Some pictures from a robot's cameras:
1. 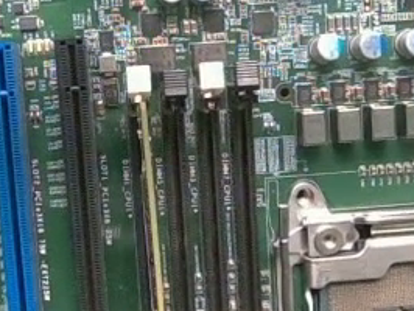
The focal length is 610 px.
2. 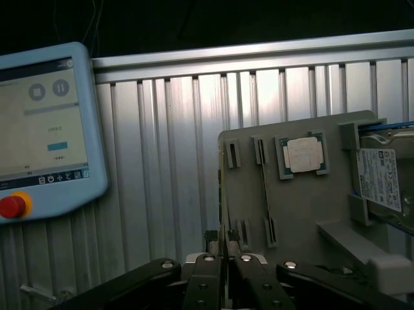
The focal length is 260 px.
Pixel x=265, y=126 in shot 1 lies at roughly 7.5 inches from the camera.
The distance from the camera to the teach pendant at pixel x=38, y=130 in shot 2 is 13.6 inches.
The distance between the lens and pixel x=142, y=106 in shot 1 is 6.8 inches.
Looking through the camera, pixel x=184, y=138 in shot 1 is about 7.3 inches away.
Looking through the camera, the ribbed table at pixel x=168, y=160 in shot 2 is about 14.3 inches away.
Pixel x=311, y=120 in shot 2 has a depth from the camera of 13.3 inches.
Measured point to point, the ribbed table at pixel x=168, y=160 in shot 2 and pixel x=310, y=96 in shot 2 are 8.4 inches apart.
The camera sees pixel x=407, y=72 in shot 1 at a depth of 7.6 inches.
